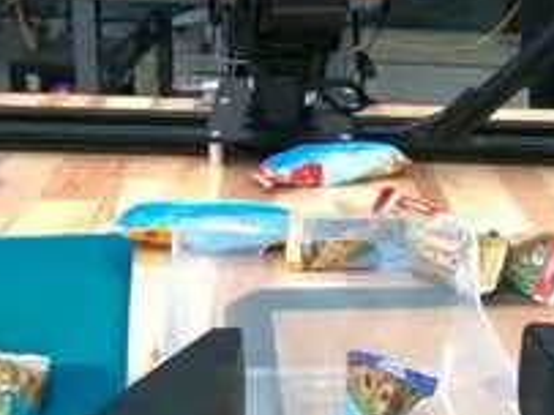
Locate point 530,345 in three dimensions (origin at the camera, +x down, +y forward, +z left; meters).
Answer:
(0.016, 0.102, -0.030)

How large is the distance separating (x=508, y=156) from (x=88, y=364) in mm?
451

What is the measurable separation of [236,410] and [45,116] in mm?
761

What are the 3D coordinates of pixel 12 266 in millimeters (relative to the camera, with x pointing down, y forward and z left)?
(28, 429, 127)

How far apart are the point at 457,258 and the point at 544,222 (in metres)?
0.15

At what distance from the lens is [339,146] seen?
721 millimetres

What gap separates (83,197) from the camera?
0.67 metres

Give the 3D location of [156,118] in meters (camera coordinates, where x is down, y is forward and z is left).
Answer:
(-0.081, 0.816, 0.109)

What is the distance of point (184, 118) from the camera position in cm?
81.5

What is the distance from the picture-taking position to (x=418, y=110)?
0.82 meters

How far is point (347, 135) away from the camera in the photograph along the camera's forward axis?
0.75 meters

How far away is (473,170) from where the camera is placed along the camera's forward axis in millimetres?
740

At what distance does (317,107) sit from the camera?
2.545ft

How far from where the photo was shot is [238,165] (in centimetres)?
74.5

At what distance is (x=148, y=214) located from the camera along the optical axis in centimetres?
58.5
